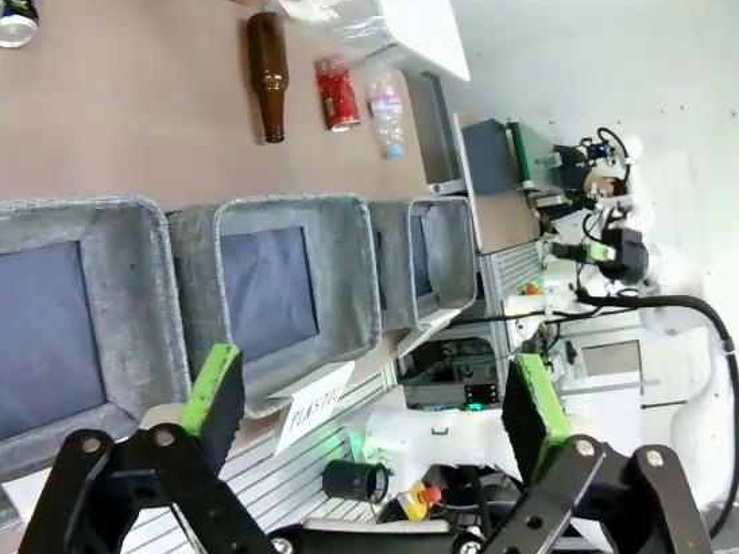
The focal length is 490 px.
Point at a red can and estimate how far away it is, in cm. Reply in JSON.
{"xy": [333, 69], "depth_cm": 80.1}
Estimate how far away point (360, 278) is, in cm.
68.8
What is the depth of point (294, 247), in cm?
68.6
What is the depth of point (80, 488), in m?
0.08
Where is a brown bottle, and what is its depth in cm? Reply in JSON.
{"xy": [267, 53], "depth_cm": 64.0}
